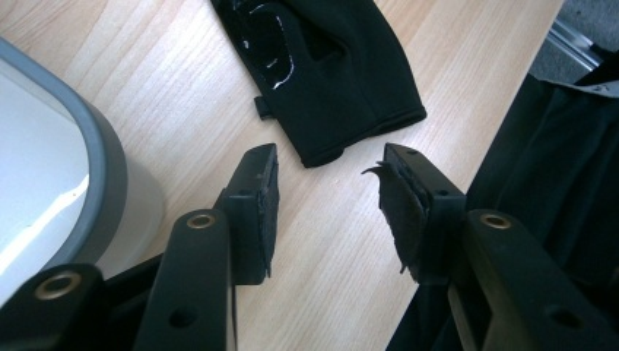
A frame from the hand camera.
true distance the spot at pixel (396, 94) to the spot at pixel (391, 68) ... 1.7 cm
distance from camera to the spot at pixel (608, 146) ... 22.5 cm
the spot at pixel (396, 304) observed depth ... 18.2 cm
